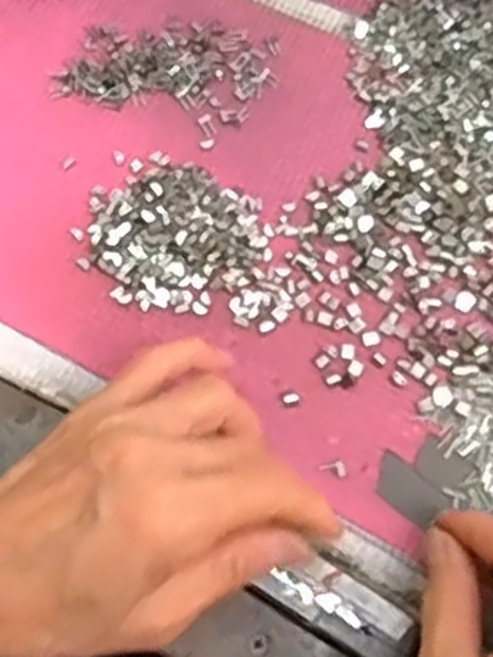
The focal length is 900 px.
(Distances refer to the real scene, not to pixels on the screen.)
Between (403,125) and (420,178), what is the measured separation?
28 millimetres

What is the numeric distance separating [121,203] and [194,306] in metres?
0.057

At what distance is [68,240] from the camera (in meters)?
0.390

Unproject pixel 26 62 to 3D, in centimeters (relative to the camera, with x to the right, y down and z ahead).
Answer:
(-10.5, -12.7, 41.3)

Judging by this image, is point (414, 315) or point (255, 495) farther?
point (414, 315)

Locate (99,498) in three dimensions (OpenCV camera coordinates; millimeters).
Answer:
(-46, 53, 285)

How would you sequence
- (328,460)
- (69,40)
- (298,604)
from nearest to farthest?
(298,604) → (328,460) → (69,40)

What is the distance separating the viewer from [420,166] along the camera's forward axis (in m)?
0.416

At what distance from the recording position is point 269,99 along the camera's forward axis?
1.389 ft

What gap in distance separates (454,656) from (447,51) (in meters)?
0.270

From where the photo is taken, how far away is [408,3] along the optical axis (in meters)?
0.442

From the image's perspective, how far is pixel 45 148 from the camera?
0.402 metres

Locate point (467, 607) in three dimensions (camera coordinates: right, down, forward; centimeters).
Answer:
(7.5, 9.5, 32.6)

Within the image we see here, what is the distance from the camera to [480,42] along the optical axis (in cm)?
43.5

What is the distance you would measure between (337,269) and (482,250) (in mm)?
65

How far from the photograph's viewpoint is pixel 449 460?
0.382 meters

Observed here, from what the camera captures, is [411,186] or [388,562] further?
[411,186]

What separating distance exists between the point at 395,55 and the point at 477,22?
1.73 inches

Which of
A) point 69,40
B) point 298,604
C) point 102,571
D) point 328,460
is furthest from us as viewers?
point 69,40

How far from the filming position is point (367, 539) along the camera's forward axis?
370 mm

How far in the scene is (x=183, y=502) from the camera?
0.285 m

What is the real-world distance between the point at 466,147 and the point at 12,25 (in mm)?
225

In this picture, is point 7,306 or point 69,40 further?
point 69,40
